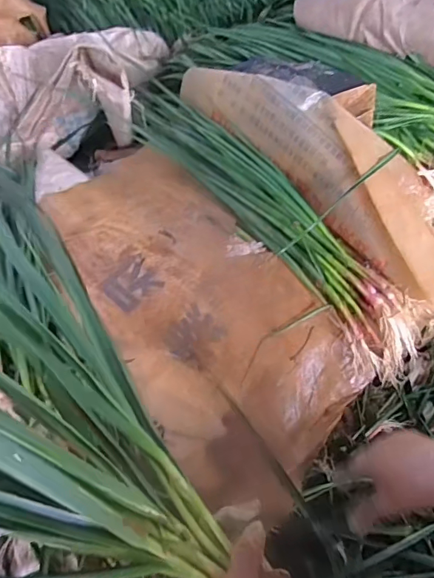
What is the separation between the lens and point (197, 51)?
35.10 inches

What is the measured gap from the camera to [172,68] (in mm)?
947

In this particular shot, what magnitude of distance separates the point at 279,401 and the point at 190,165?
38.8cm

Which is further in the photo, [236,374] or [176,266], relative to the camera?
[176,266]

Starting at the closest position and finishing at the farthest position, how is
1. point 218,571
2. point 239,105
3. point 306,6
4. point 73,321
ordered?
point 218,571 < point 73,321 < point 239,105 < point 306,6

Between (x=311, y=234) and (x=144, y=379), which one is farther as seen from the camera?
(x=311, y=234)

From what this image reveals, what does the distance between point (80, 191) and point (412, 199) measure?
0.517m

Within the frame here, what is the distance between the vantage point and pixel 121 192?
749 mm

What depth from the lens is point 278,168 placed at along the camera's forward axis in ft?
2.334

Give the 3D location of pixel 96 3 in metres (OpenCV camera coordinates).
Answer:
(-0.259, -0.621, 0.997)

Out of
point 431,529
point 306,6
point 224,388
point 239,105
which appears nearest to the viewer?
point 224,388

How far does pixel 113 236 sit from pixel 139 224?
45mm

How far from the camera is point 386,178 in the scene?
2.091ft

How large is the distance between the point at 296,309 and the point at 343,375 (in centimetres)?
11.9

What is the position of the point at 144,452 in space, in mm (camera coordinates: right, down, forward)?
(-59, 137, 394)

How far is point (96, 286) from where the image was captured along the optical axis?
0.618 m

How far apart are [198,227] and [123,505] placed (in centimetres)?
41.2

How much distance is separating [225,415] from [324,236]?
0.951ft

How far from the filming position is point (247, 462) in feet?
1.824

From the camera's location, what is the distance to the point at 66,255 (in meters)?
0.490

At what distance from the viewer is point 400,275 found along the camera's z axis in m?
0.623

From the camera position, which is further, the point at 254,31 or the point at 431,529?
the point at 254,31

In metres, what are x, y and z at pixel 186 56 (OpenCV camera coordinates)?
(-0.058, -0.453, 0.877)
